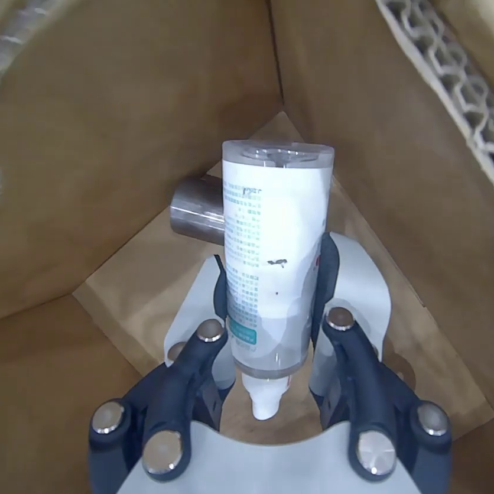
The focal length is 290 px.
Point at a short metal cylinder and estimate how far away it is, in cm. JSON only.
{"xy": [197, 217], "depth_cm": 17.7}
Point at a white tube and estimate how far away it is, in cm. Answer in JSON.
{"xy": [273, 228], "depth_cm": 9.3}
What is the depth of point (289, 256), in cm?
9.7
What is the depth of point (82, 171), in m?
0.104
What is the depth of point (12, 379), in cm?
15.5
